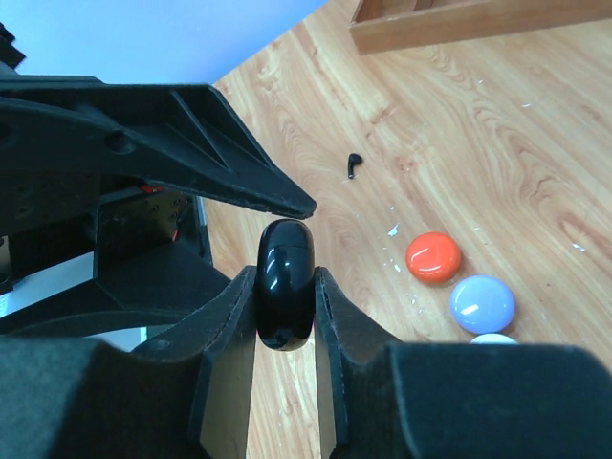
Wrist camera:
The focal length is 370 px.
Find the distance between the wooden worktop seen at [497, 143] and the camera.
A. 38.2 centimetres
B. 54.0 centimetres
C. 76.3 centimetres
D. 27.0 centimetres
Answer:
A.
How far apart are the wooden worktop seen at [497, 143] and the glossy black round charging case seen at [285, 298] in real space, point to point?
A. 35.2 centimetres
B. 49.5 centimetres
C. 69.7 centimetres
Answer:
A.
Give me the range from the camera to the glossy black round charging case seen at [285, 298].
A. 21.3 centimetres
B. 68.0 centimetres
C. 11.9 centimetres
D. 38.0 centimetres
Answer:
C.
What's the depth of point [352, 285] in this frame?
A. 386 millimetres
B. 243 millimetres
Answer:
A.
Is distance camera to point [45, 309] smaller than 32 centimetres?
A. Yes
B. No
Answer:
A.
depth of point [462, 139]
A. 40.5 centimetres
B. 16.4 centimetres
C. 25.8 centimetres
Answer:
A.
